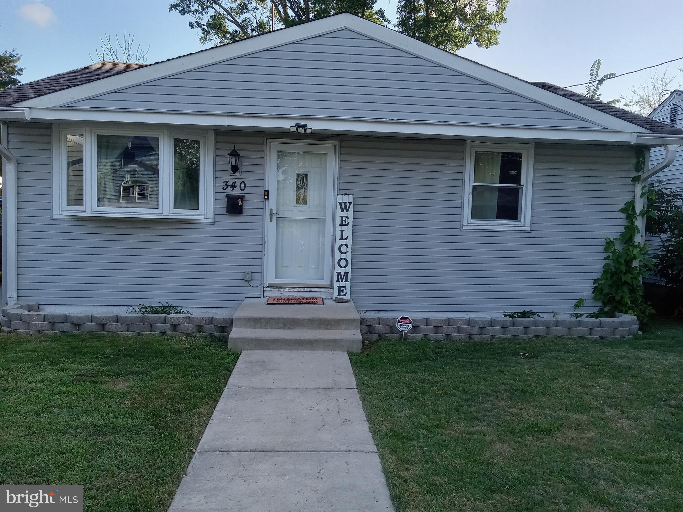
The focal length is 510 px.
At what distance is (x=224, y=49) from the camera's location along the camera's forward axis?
605cm

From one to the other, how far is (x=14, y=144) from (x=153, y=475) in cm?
508

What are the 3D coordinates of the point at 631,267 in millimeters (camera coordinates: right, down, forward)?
(3842, 152, 6762)

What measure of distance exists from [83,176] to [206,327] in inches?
94.1

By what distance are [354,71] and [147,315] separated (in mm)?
3830

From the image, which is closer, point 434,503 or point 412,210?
point 434,503

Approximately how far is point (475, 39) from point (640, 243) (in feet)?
51.6

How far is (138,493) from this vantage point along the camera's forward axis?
2754mm

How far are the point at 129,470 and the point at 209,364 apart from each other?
2.03 m

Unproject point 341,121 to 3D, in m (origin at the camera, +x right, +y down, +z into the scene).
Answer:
(0.00, -1.60, 6.07)

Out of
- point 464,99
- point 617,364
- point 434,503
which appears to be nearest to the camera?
point 434,503

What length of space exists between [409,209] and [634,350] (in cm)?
312

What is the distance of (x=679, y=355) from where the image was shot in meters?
5.69

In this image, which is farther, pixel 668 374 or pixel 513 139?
pixel 513 139

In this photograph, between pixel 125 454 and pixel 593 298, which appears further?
pixel 593 298

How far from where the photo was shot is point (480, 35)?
65.5 feet

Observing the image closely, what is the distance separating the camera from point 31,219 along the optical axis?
6293 millimetres

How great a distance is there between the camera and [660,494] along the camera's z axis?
113 inches

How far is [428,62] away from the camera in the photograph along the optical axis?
627 centimetres

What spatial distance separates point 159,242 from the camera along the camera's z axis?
21.2 feet

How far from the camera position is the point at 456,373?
494 cm

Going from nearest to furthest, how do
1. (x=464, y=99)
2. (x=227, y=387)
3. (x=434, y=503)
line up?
(x=434, y=503)
(x=227, y=387)
(x=464, y=99)

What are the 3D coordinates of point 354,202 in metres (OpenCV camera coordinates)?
(0.16, -0.70, 6.63)
